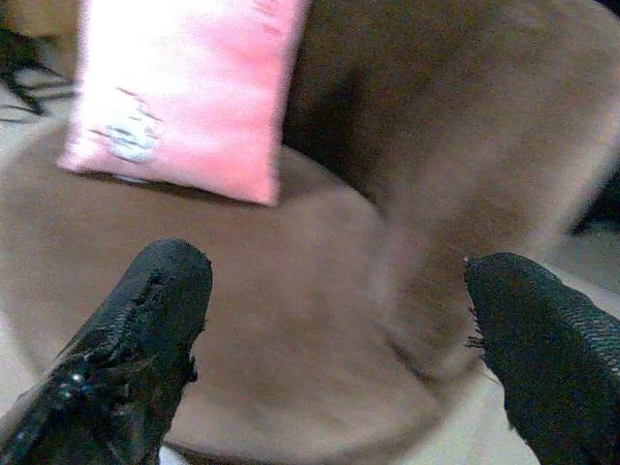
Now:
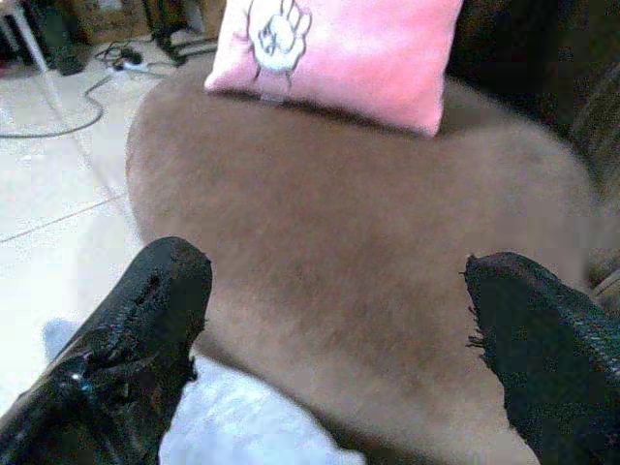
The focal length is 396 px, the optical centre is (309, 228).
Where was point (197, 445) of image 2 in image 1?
out of view
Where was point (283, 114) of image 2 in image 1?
[141, 194]
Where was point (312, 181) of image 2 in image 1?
hidden
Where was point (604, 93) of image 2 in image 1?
[386, 171]
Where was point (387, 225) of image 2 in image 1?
[230, 287]
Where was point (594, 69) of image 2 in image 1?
[380, 153]
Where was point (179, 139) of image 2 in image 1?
[39, 220]
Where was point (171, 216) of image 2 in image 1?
[35, 298]
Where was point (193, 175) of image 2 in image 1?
[55, 257]
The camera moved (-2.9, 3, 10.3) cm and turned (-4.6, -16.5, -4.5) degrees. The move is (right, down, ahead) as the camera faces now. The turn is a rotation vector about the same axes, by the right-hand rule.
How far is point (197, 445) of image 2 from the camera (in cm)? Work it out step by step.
In image 1: out of view, so can't triangulate
Depth: about 23.2 cm
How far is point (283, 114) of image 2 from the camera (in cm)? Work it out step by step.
In image 1: (141, 194)
Lens distortion: small
Corrected for the turn = (141, 194) rotated by (4.6, 16.5, 4.5) degrees = (267, 157)
Shift in y = 157 - 114 = 43 px
Pixels from centre = 157 - 228 = -71 px
Depth = (focal length * move down - pixels from centre * move ahead) / shift = (396 * 3 - (-71) * 10.3) / 43 = (1188 - (-731.3)) / 43 = 1919.3 / 43 = 44.6 cm
